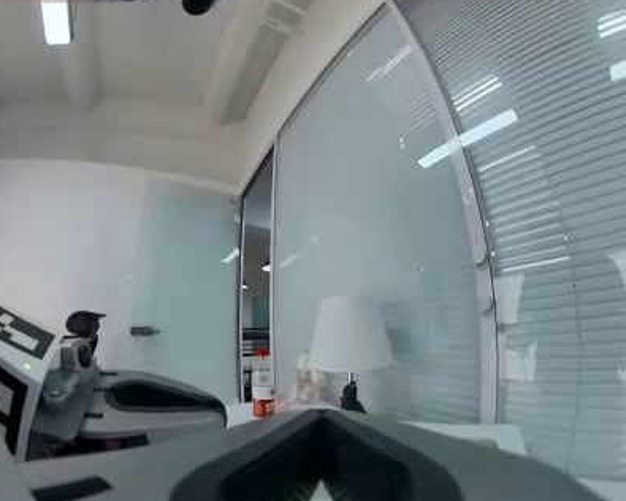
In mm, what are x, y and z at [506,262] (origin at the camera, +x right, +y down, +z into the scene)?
(373, 9, 397)

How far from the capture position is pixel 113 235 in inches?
57.59

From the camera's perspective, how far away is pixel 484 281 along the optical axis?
409 mm

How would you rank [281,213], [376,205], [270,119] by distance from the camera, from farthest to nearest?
[270,119] → [281,213] → [376,205]

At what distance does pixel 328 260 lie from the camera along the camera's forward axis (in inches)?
34.75

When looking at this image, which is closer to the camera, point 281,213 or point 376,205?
point 376,205

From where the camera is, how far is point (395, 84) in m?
0.73

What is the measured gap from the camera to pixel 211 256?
1801 mm

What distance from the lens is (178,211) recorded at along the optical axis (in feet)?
5.78

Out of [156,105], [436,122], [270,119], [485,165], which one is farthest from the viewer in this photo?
[156,105]

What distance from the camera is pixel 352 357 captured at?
0.45 meters

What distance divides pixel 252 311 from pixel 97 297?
114.2 centimetres

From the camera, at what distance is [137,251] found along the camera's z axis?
1522 millimetres

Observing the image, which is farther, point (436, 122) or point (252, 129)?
point (252, 129)

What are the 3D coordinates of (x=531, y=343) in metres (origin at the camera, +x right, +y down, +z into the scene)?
(0.398, 0.150, 0.325)

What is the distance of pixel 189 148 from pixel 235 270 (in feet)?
3.80

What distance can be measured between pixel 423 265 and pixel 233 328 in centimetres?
156.8

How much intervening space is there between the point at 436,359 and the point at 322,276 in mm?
509

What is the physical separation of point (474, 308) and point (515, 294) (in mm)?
89

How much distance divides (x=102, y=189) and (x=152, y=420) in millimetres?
2115

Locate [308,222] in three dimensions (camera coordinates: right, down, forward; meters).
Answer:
(-0.020, -0.119, 1.038)

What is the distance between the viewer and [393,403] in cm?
54.2

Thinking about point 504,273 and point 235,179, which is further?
point 235,179
